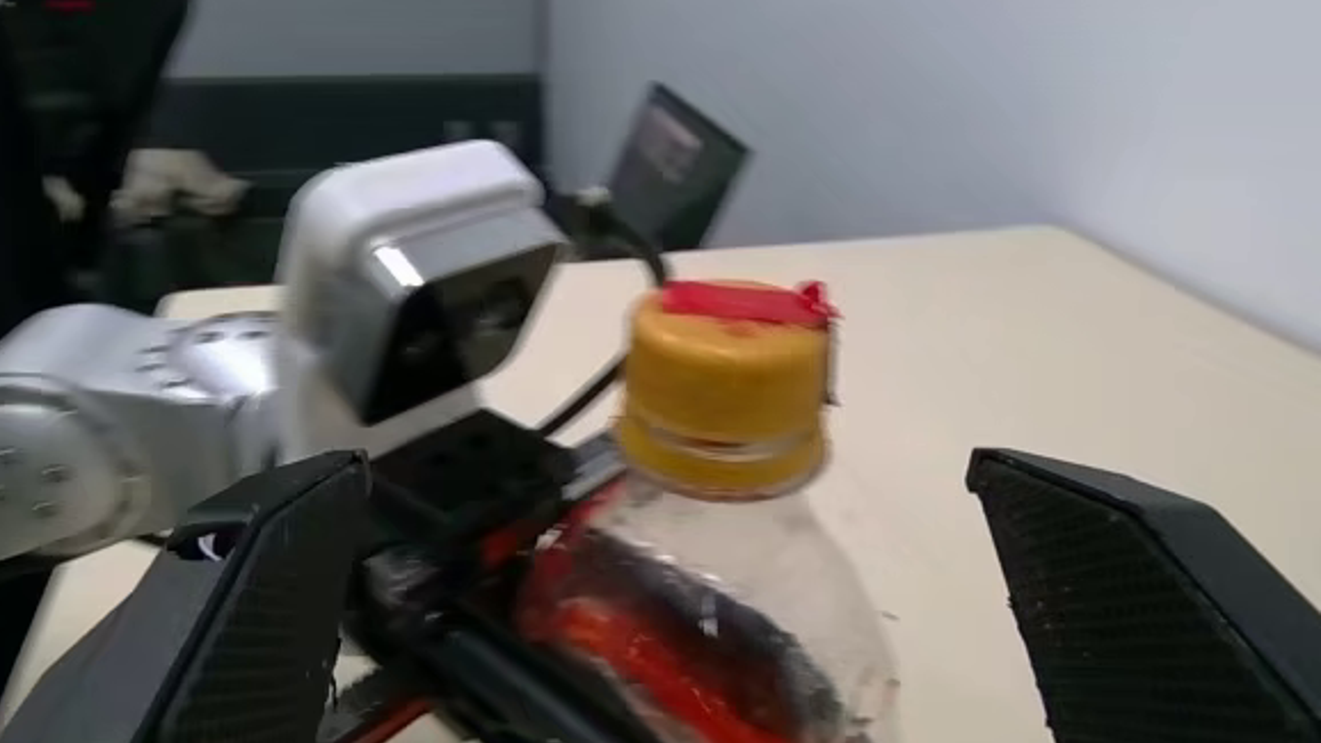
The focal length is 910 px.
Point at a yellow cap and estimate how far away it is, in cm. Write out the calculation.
Pixel: (723, 392)
Endpoints: (625, 383), (822, 411)
Size in the image = √((822 - 625)² + (411 - 383)²) = 199 px
True size ≈ 2.8 cm
Distance = focal length × true size / size in the image = 910 × 2.8 / 199 = 12.8 cm
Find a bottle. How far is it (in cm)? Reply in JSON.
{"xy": [705, 590], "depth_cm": 13.5}
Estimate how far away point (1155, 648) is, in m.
0.07
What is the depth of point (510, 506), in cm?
18.2
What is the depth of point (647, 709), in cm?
14.0
